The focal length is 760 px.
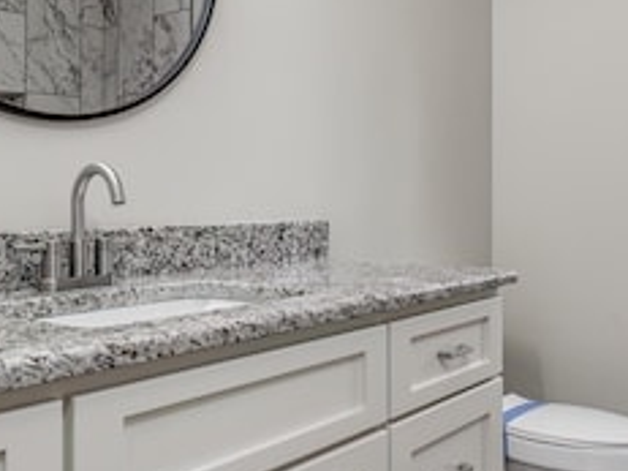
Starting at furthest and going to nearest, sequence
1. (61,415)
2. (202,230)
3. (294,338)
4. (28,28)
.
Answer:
(202,230), (28,28), (294,338), (61,415)

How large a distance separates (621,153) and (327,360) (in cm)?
166

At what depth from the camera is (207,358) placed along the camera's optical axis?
1.00 meters

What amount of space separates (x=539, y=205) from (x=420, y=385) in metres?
1.43

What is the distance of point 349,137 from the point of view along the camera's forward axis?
2130 mm

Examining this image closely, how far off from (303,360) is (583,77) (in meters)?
1.81

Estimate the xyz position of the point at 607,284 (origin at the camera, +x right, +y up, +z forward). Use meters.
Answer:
(0.98, -0.16, 2.48)

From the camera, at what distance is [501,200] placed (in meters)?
2.73

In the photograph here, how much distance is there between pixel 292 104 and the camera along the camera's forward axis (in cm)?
195

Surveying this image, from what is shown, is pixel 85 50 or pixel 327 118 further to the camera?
pixel 327 118

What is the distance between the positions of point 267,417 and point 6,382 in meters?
0.42

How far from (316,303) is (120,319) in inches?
15.8

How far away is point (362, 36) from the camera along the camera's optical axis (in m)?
2.16

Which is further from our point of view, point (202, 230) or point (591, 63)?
point (591, 63)

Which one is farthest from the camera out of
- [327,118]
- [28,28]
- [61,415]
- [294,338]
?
[327,118]

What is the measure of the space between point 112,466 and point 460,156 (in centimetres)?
193

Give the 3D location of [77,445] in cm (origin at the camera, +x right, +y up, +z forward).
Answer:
(-25, -22, 85)

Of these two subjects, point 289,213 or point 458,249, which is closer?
point 289,213

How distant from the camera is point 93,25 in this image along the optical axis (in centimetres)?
153

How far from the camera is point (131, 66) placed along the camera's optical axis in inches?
62.2

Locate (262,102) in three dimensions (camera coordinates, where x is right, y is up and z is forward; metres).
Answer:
(-0.12, 0.33, 1.87)

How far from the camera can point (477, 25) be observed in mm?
2649

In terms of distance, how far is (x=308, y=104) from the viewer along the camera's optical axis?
1.99 m
